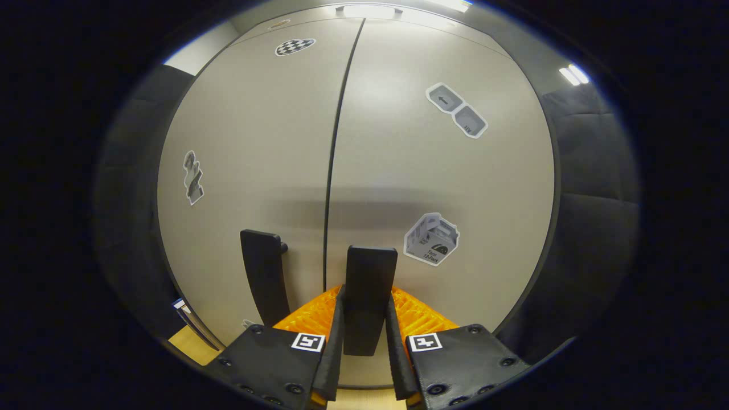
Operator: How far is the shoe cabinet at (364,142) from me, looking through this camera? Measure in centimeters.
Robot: 12.7 centimeters
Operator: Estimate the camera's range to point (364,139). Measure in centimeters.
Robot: 12.6 centimeters
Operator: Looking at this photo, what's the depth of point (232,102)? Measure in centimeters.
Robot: 12.4 centimeters
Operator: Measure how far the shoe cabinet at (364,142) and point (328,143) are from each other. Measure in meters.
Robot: 0.027 meters
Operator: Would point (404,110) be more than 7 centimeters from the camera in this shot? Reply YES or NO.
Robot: YES
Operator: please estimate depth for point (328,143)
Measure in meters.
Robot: 0.127 meters
